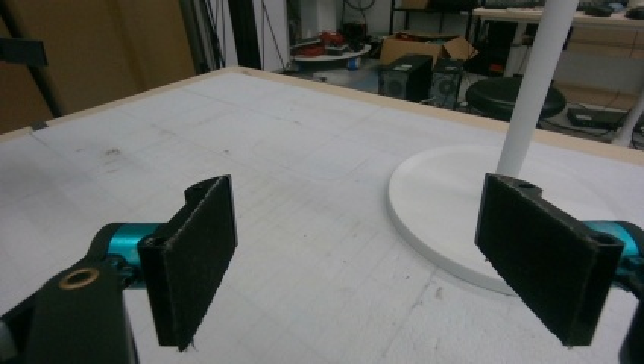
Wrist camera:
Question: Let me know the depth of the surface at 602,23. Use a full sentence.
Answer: The estimated depth of the surface at 602,23 from the camera is 113.7 centimeters.

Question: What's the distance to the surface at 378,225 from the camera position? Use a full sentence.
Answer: The camera is separated from the surface at 378,225 by 29.9 centimeters.

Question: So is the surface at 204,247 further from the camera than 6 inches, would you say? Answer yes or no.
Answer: No.

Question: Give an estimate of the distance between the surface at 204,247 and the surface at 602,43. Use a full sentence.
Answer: The direct distance between the surface at 204,247 and the surface at 602,43 works out to 218.6 centimeters.

